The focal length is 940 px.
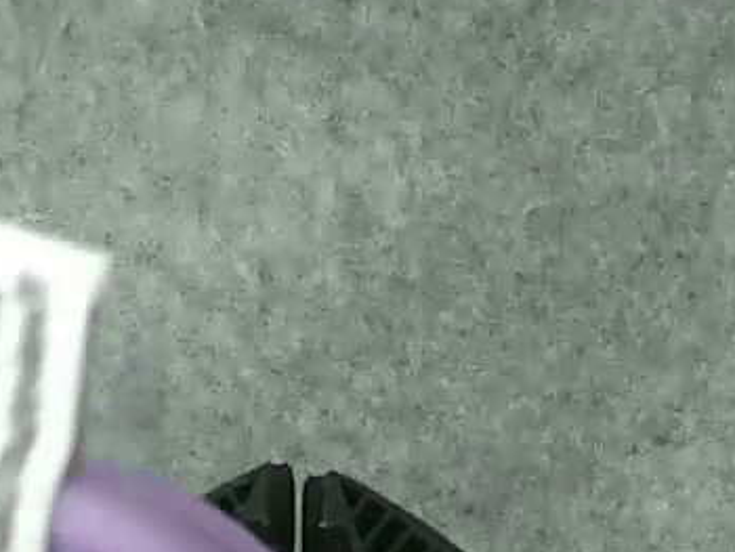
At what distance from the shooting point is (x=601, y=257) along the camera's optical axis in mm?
252

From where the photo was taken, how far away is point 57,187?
0.231m

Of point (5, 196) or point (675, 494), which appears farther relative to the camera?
point (675, 494)

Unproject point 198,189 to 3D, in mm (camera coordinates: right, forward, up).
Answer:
(-42, 236, 21)

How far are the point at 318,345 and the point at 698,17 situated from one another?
0.428ft

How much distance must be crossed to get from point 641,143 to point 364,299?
0.275 ft

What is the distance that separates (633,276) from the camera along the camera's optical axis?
0.831ft

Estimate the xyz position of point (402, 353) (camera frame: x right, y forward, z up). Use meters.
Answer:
(0.009, 0.245, -0.020)

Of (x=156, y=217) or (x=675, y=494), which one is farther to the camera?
(x=675, y=494)

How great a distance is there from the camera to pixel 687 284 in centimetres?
25.6

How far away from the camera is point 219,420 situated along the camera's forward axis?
0.239 m

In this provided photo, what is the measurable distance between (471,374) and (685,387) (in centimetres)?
6.0

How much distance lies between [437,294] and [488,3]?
0.074 m

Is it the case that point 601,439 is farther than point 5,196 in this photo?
Yes

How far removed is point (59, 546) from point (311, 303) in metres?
0.152

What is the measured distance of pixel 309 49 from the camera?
238mm

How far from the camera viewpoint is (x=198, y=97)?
23.5 cm

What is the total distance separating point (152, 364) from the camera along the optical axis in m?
0.236

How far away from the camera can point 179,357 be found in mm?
237

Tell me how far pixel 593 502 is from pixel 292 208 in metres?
0.114

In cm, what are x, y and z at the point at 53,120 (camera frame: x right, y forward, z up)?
(-7.5, 23.0, 3.7)
